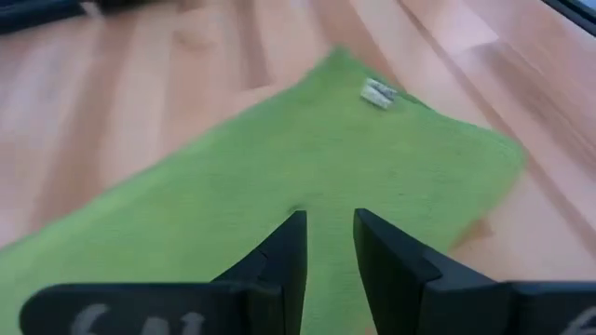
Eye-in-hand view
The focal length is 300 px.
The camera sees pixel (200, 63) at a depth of 257 millimeters.
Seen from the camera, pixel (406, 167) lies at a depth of 167 millimeters.
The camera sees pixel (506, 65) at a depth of 199 millimeters.
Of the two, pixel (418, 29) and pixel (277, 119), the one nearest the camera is pixel (277, 119).
